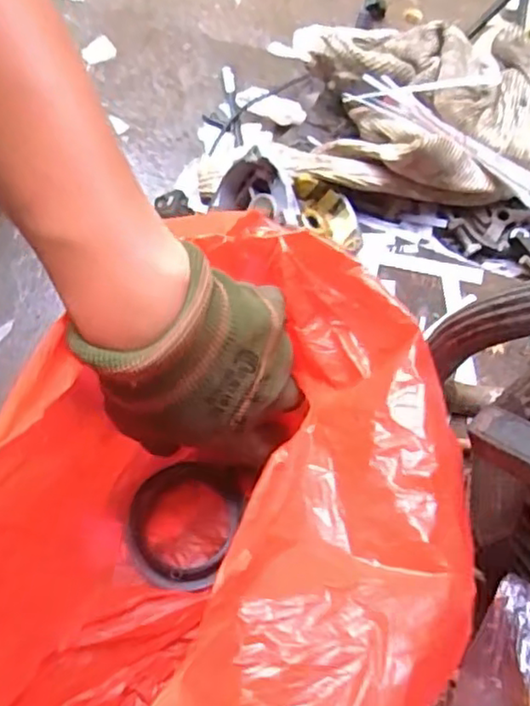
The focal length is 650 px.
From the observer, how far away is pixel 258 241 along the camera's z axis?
1.171ft

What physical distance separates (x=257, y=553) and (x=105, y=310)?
4.63 inches

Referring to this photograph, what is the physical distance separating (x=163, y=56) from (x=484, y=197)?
1471 mm

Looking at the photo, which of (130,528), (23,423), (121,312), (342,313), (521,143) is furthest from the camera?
(521,143)

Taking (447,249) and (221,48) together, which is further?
(221,48)

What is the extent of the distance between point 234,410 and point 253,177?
22.2 centimetres

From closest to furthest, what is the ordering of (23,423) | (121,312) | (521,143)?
(23,423)
(121,312)
(521,143)

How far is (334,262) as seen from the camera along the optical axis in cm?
34.4

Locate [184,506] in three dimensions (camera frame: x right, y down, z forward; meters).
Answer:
(-0.052, 0.098, 0.420)

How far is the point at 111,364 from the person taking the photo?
282 millimetres

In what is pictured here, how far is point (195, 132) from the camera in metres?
1.643

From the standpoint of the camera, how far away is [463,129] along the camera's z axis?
19.72 inches

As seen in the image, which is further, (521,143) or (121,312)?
(521,143)

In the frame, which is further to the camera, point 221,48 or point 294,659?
point 221,48

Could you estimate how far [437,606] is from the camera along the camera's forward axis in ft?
0.795

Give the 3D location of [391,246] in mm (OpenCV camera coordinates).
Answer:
(99, -84, 507)

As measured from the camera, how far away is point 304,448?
311 millimetres

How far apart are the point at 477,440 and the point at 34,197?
0.220 m

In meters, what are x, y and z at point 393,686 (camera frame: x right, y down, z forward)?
(0.044, 0.113, 0.224)

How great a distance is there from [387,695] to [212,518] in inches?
8.21

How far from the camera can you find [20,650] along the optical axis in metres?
0.320

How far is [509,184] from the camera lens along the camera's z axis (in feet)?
1.590

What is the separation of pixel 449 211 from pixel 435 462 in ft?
0.961
